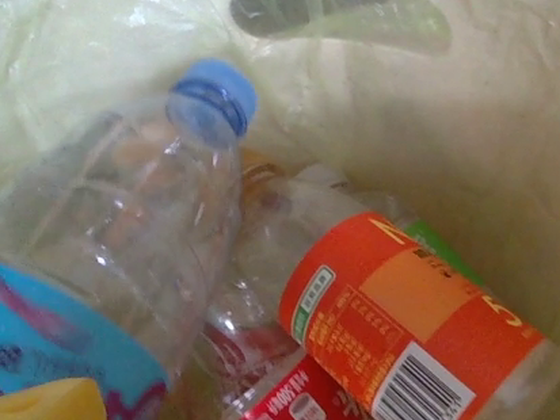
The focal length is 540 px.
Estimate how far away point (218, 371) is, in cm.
21.6
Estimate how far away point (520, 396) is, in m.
0.15
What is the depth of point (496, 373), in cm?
15.6
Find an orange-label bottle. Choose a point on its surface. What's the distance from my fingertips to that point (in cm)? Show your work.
Where the fingertips would meet: at (336, 406), depth ≈ 9.4 cm
Orange-label bottle: at (407, 333), depth ≈ 17.0 cm
Ahead = object depth - fingertip depth = 17.0 - 9.4 = 7.6 cm
Right of the fingertips ≈ 2.4 cm
Down from the fingertips ≈ 0.5 cm
Total distance = sqrt(ahead^2 + right^2 + down^2) = sqrt(7.6^2 + 2.4^2 + 0.5^2) = 8.0 cm
